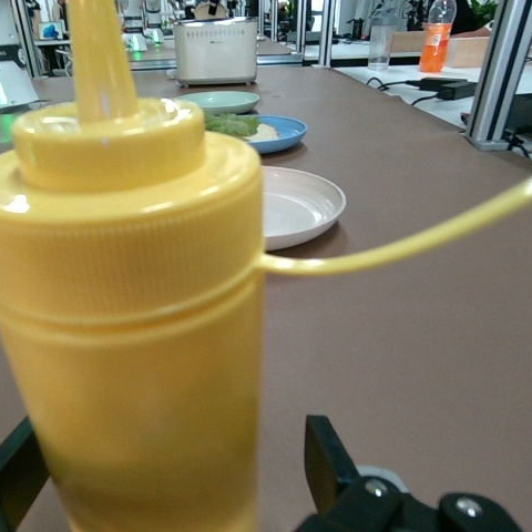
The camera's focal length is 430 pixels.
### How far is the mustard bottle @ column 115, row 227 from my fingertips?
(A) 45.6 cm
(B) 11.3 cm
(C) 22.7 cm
(B) 11.3 cm

